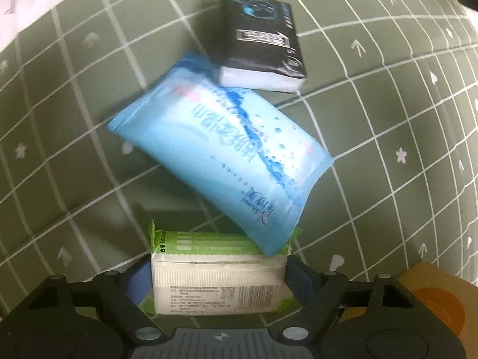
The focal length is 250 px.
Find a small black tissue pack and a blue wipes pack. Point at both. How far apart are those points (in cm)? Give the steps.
Small black tissue pack: pixel (261, 53), depth ≈ 11.5 cm
Blue wipes pack: pixel (223, 141), depth ≈ 13.3 cm
Difference in the image plane ≈ 5.1 cm
Depth difference = 13.3 - 11.5 = 1.8 cm
Straight-line distance = √(difference in the image plane² + depth difference²) = √(5.1² + 1.8²) = 5.4 cm
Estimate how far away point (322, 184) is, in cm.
16.5
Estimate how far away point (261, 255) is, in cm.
13.2
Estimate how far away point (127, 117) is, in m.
0.14
